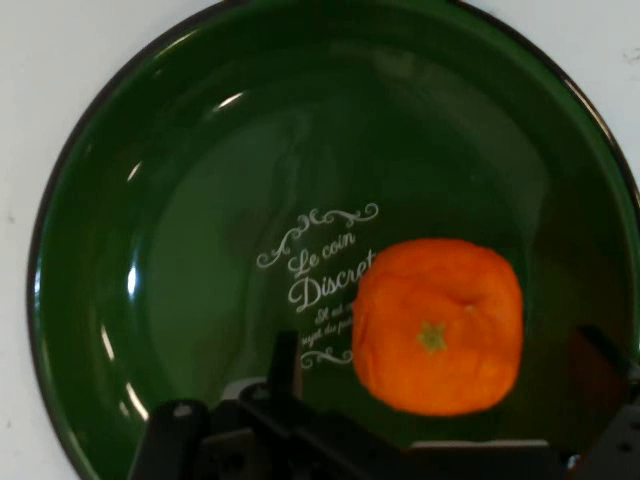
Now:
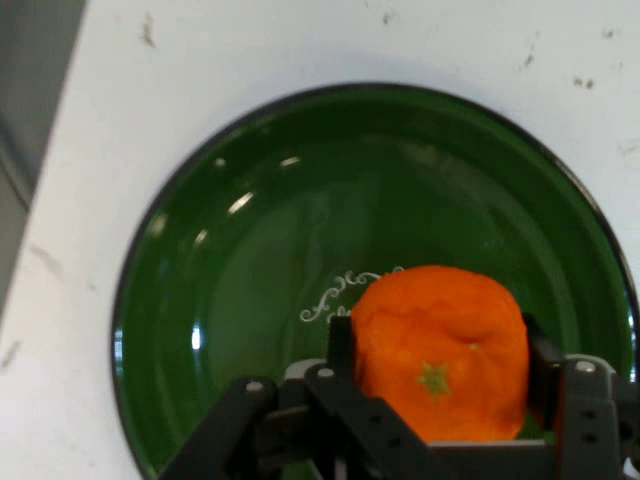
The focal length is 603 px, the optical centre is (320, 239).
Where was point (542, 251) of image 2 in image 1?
[533, 176]
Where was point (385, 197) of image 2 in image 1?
[355, 115]
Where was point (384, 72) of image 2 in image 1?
out of view
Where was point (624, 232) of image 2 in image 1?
[627, 156]
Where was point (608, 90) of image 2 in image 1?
out of view
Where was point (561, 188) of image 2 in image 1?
[559, 99]
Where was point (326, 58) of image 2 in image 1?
out of view
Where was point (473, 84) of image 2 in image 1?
out of view
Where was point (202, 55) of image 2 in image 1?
out of view
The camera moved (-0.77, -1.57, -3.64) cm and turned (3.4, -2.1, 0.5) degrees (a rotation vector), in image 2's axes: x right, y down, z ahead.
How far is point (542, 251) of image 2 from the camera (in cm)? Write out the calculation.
Same point in image 1: (533, 176)
Lens distortion: small
Corrected for the turn = (533, 176) rotated by (-3.4, 2.1, -0.5) degrees = (557, 209)
Shift in y = 209 - 251 = -42 px
Pixels from centre = 209 - 239 = -30 px
Depth = (focal length * move down - pixels from centre * move ahead) / shift = (603 * (-1.57) - (-30) * (-3.64)) / (-42) = (-946.71 - 109.2) / (-42) = -1055.91 / (-42) = 25.1 cm
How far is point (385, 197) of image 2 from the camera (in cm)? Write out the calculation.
Same point in image 1: (355, 115)
Lens distortion: small
Corrected for the turn = (355, 115) rotated by (-3.4, 2.1, -0.5) degrees = (376, 151)
Shift in y = 151 - 197 = -46 px
Pixels from centre = 151 - 239 = -88 px
Depth = (focal length * move down - pixels from centre * move ahead) / shift = (603 * (-1.57) - (-88) * (-3.64)) / (-46) = (-946.71 - 320.32) / (-46) = -1267.03 / (-46) = 27.5 cm
